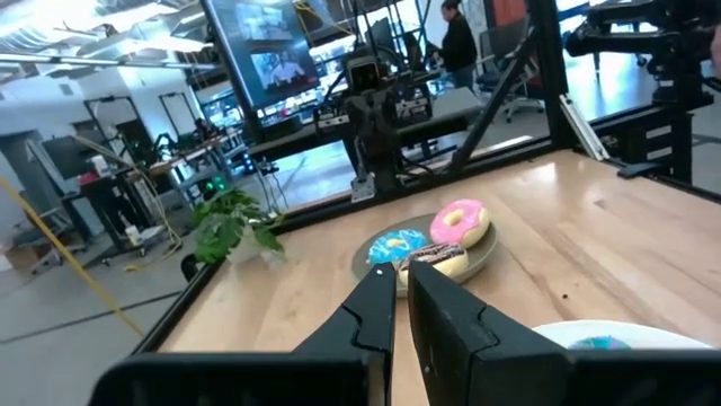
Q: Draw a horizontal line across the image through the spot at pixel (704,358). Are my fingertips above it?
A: yes
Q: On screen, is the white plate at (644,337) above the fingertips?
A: no
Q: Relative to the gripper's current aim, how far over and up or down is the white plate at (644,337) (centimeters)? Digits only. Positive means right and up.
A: (19.0, -12.0)
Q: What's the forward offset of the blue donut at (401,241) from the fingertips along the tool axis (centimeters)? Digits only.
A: 35.6
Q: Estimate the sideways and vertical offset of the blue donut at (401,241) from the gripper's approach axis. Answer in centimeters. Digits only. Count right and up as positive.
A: (4.0, -16.0)
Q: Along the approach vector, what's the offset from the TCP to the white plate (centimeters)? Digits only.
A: 11.4
